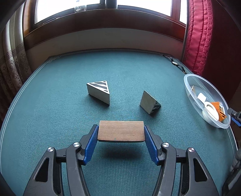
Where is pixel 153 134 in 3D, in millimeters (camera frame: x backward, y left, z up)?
(-96, -37, -36)

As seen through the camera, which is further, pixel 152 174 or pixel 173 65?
pixel 173 65

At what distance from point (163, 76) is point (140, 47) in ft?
0.963

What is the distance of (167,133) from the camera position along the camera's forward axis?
14.7cm

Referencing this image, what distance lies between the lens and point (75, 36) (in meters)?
0.362

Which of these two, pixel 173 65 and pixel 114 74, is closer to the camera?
pixel 114 74

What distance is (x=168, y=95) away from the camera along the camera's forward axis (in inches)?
8.51

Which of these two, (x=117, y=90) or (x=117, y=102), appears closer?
(x=117, y=102)

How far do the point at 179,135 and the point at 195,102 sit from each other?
9.1cm

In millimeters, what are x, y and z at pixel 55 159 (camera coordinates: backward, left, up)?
(-54, 57, -50)

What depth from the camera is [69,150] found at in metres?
0.065

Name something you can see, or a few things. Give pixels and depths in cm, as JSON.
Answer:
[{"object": "wooden block", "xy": [120, 131], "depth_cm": 11.2}, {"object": "table", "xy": [60, 90], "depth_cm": 20.7}]

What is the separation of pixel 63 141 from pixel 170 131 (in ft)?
0.627

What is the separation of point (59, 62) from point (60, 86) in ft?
0.697

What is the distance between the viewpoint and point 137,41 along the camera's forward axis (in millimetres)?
436

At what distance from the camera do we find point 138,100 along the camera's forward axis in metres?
0.199

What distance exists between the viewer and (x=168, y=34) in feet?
1.305

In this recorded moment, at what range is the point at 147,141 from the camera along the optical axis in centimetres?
10.0
